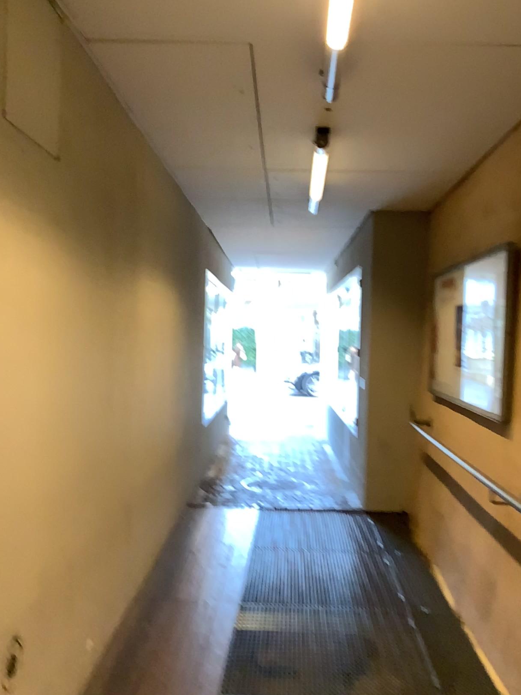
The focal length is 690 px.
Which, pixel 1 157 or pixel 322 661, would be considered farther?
pixel 322 661

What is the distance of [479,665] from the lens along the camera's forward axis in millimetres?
3154

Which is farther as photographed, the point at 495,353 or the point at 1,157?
the point at 495,353

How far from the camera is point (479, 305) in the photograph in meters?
3.78

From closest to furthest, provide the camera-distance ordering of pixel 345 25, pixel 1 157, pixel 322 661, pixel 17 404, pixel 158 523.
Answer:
1. pixel 1 157
2. pixel 17 404
3. pixel 345 25
4. pixel 322 661
5. pixel 158 523

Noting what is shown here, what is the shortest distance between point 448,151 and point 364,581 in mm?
2604

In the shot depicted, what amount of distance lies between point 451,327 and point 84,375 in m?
2.68

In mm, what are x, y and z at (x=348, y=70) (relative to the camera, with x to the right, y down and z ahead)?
(345, -1088, 2702)

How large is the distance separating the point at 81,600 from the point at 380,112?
2492 millimetres

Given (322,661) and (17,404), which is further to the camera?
(322,661)

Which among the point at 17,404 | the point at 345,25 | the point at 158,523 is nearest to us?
the point at 17,404

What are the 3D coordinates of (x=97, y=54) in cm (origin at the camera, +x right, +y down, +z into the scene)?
(-63, -114, 270)

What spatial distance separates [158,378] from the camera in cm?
454

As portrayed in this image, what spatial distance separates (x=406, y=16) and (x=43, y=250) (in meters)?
1.42

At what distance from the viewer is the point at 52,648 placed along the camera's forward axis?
95.2 inches

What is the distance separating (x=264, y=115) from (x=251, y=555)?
2.81 metres

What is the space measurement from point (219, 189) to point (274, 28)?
2613 millimetres

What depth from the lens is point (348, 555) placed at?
184 inches

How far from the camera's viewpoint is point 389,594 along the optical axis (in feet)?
13.2

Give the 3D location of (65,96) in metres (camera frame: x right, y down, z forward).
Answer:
(-0.70, -0.90, 2.49)

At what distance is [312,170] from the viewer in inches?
170

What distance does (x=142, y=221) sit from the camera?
3891 millimetres

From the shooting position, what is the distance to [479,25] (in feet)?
7.58
